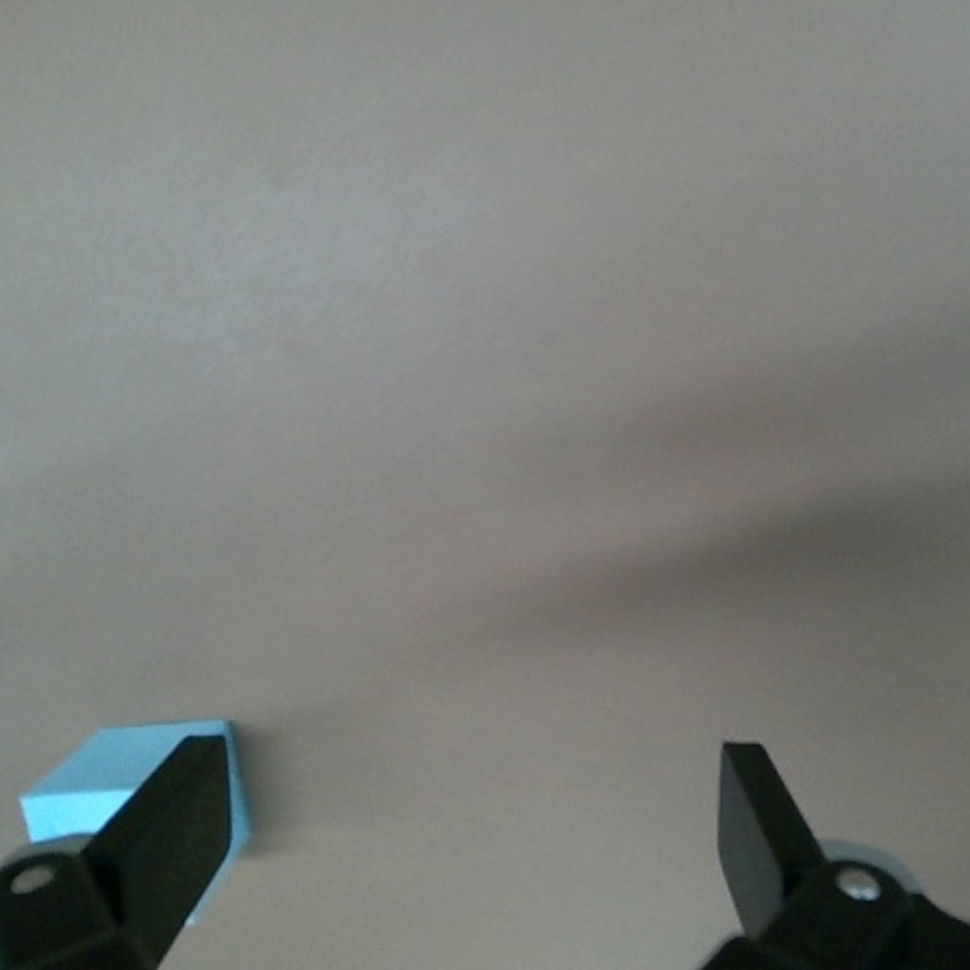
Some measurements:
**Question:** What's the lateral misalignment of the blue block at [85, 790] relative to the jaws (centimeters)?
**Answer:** 17.4 centimeters left.

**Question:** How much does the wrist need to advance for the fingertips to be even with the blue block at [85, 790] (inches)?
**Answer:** 6.7 inches.

